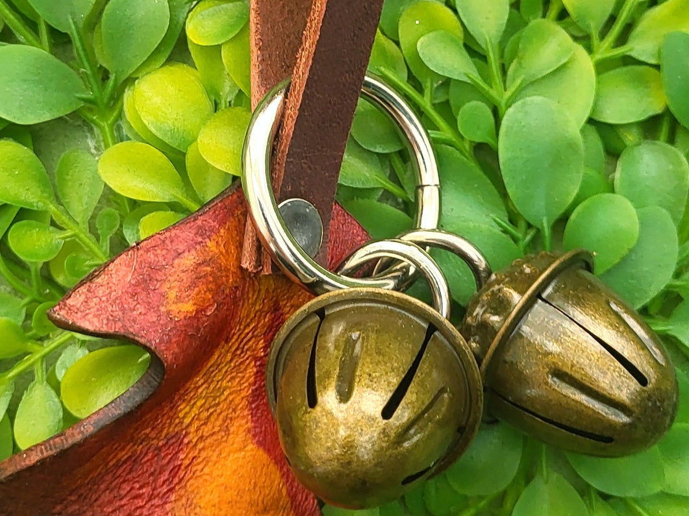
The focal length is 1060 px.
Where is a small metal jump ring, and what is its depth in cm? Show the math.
Location: (276, 220)
Opposite edges: (249, 206), (437, 172)
Span in the image = √((437 - 249)² + (206 - 172)²) = 191 px
Real span ≈ 2.7 cm
Depth = focal length · real span / span in the image = 1060 · 2.7 / 191 = 15.0 cm
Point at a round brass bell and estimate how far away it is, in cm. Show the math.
Location: (369, 395)
Opposite edges: (348, 506), (393, 293)
Span in the image = √((393 - 348)² + (506 - 293)²) = 218 px
Real span ≈ 2.8 cm
Depth = focal length · real span / span in the image = 1060 · 2.8 / 218 = 13.6 cm
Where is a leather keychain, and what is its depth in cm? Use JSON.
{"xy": [208, 348], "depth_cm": 15.5}
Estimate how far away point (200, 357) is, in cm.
15.4
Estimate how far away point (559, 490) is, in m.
0.158
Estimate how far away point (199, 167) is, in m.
0.165
